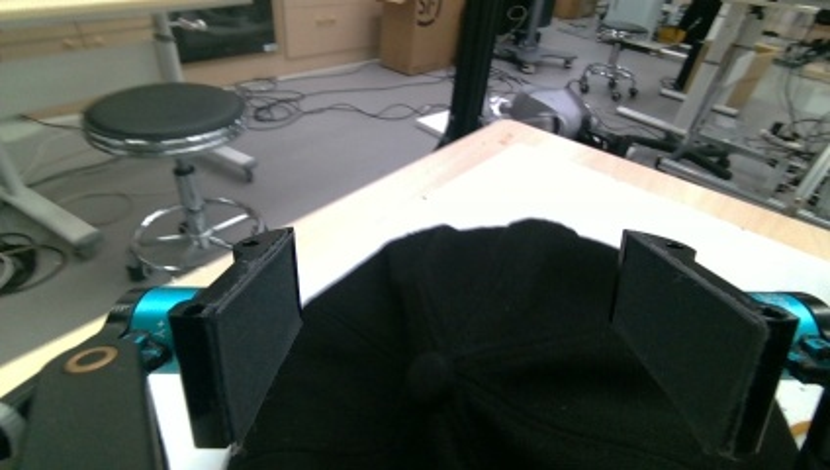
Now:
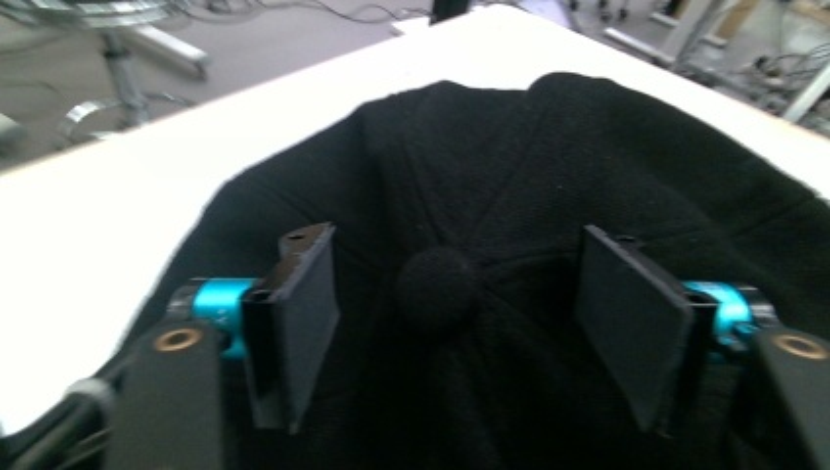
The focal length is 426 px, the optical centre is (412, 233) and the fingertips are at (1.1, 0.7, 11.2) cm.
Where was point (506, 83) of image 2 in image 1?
[497, 217]
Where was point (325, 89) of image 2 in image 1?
[360, 216]
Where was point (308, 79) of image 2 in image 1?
[346, 208]
